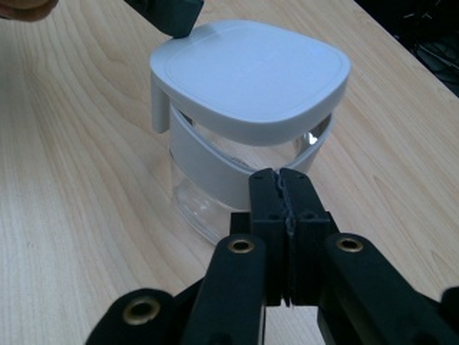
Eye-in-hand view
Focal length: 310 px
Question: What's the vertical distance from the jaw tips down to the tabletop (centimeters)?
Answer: about 12.2 centimetres

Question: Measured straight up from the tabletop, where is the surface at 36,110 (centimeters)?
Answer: about 0.0 centimetres

